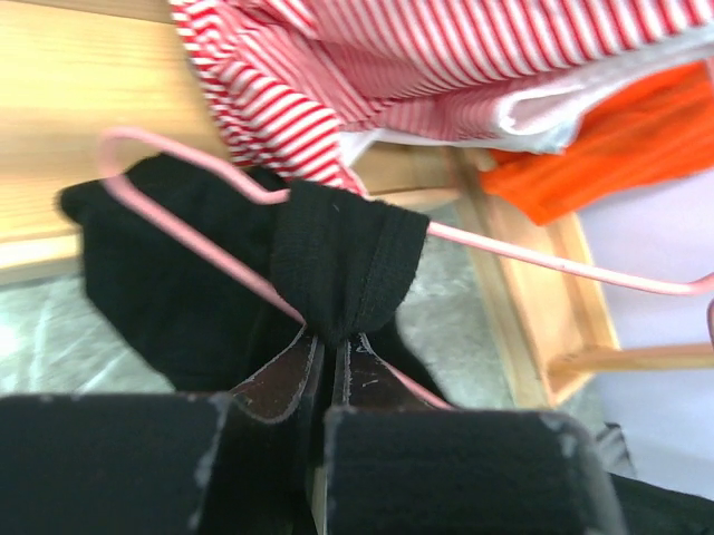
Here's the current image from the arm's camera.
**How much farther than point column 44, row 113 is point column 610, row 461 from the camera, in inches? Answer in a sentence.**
How much farther point column 610, row 461 is than point column 44, row 113 from the camera: 14.3 inches.

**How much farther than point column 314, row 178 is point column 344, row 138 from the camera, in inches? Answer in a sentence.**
How much farther point column 344, row 138 is than point column 314, row 178 from the camera: 3.1 inches.

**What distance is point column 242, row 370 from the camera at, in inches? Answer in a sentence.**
The picture puts point column 242, row 370 at a depth of 13.5 inches.

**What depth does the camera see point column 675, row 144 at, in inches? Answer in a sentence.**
Seen from the camera, point column 675, row 144 lies at a depth of 14.1 inches.

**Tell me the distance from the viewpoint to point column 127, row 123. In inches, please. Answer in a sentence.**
The estimated depth of point column 127, row 123 from the camera is 14.5 inches.

